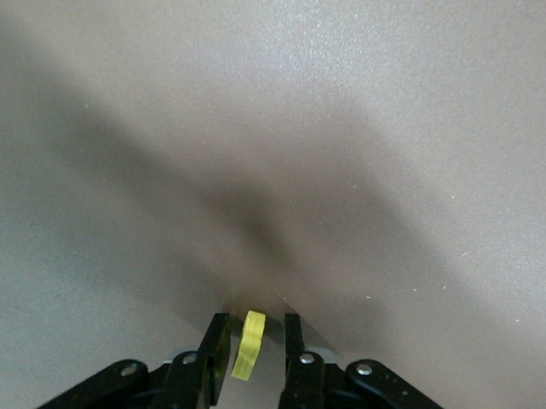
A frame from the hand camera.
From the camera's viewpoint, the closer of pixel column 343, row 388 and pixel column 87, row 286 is pixel column 343, row 388.
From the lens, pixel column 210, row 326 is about 14.5 cm away.
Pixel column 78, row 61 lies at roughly 12.5 cm from the camera.
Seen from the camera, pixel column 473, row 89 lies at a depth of 12.0 cm.
